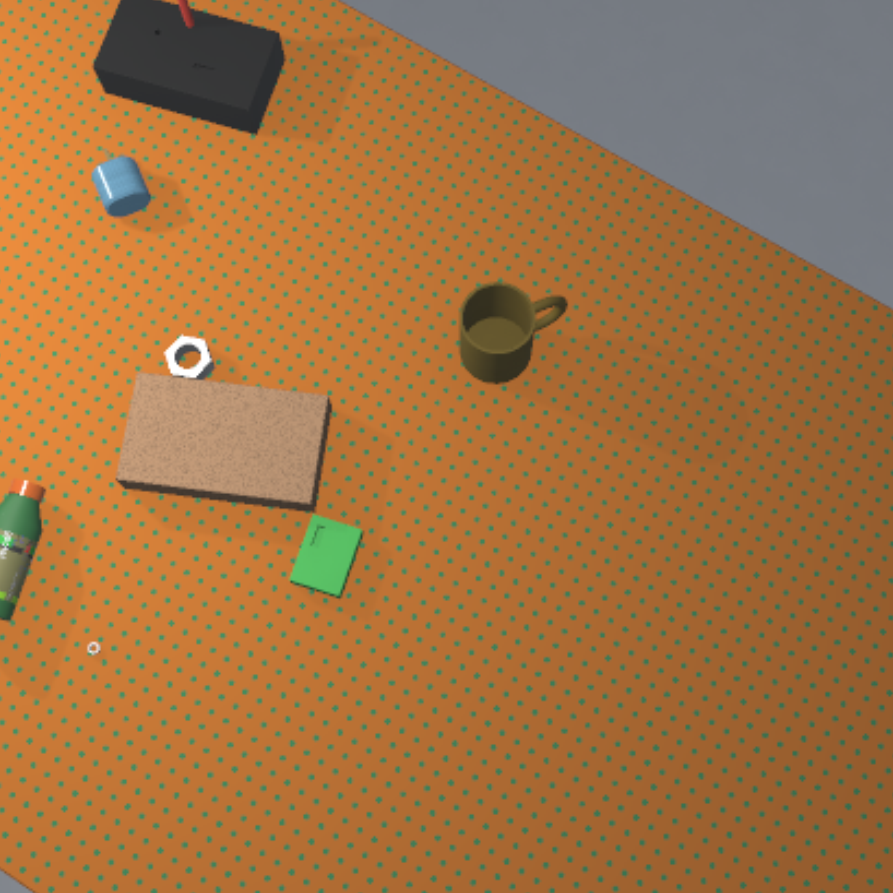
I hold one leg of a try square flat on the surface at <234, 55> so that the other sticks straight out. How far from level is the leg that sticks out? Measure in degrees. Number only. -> 90
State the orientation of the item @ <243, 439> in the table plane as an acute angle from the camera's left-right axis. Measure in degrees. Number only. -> 8
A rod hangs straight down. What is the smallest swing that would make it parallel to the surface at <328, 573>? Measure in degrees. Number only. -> 90
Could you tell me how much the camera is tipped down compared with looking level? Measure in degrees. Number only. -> 74
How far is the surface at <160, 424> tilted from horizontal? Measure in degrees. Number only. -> 0
